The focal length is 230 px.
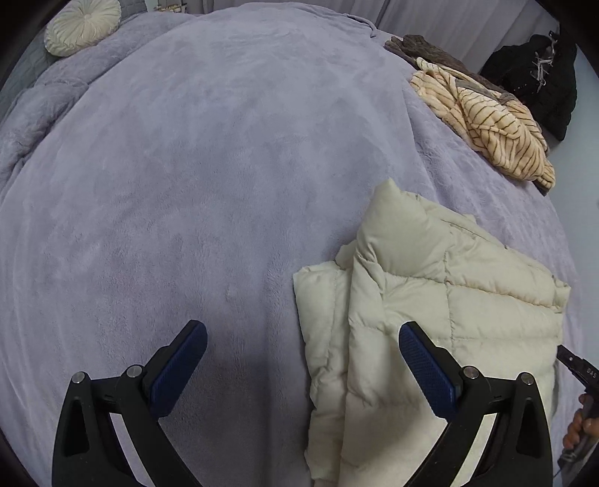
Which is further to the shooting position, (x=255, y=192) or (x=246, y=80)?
(x=246, y=80)

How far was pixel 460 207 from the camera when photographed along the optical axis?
0.792 feet

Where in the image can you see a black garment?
(535, 75)

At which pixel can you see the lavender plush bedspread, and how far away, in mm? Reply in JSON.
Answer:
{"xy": [206, 168], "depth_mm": 176}

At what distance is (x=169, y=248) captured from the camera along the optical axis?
0.149 metres

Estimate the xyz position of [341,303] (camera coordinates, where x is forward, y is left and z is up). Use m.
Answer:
(0.139, -0.024, -0.029)

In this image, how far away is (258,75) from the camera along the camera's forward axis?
0.236m

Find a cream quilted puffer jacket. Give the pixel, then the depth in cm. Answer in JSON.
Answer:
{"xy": [430, 299], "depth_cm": 14.0}

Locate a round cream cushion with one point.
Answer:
(82, 26)

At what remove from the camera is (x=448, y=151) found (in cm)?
28.9

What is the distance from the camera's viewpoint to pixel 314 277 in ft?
0.501

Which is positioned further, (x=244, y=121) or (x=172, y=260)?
(x=244, y=121)

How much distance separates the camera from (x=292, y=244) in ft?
0.563

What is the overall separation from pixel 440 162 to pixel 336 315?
0.901 feet

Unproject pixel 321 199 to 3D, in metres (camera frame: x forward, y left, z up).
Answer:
(0.191, -0.017, 0.047)

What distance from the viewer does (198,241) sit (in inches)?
6.11

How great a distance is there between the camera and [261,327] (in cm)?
14.8

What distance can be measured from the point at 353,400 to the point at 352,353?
0.094 ft

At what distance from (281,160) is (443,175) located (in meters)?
0.221

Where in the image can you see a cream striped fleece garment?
(486, 124)

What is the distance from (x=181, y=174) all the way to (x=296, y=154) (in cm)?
10.6

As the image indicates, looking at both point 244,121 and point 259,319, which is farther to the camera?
point 244,121
